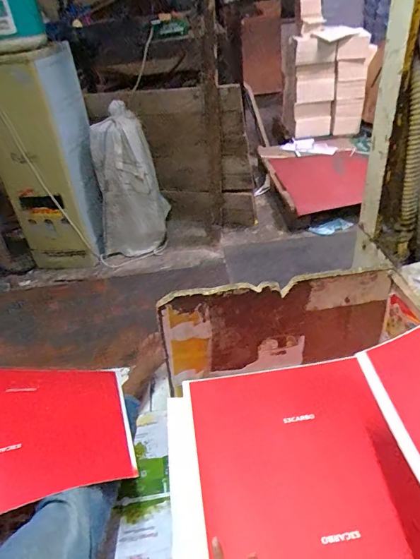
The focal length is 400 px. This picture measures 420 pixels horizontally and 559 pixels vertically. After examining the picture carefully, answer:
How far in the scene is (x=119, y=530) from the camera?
0.78 metres

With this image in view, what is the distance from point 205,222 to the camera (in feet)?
6.29

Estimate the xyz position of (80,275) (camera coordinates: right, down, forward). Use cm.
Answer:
(-53.4, -1.6, 166.1)

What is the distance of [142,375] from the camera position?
1121 mm

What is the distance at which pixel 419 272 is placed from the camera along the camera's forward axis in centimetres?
81.5

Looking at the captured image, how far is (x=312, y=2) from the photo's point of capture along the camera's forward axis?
2241mm

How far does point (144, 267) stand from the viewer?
1744 millimetres

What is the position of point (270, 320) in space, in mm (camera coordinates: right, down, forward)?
(132, 89, 879)

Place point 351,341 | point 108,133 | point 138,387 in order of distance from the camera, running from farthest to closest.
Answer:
point 108,133
point 138,387
point 351,341

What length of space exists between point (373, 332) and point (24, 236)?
1.53 metres

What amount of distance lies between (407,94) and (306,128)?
72.34 inches

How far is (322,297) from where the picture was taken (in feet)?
2.81

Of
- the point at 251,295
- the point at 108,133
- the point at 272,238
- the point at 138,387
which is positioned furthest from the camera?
the point at 272,238

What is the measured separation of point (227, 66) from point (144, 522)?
186.0cm

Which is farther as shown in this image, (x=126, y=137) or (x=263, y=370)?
(x=126, y=137)

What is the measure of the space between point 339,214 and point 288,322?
1.16 m

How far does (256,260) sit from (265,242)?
0.402ft

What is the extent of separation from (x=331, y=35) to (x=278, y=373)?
6.754ft

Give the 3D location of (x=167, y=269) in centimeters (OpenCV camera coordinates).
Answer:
(-18.3, -4.1, 171.4)

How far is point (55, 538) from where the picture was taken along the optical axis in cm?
57.0

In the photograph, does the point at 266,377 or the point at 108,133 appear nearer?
the point at 266,377

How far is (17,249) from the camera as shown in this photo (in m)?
1.82
